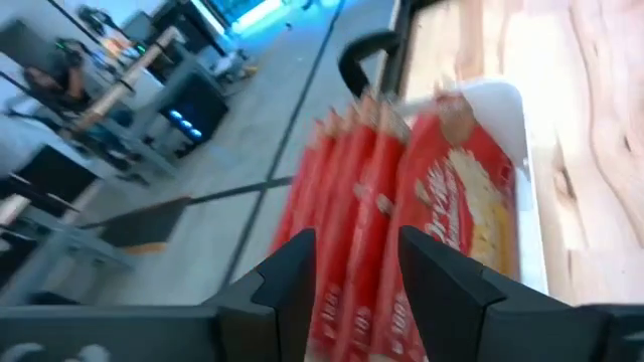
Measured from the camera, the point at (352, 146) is 7.7in away.
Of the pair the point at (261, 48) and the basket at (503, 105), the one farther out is the point at (261, 48).
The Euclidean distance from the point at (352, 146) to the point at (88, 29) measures 137.7in.
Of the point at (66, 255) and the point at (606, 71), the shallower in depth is the point at (606, 71).
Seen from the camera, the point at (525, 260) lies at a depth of 8.0in.
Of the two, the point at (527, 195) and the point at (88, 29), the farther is the point at (88, 29).
